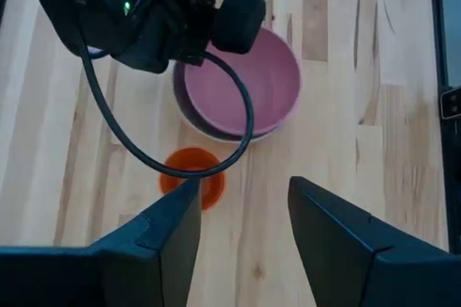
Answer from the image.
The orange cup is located 10.5 in from the end effector's fingertips.
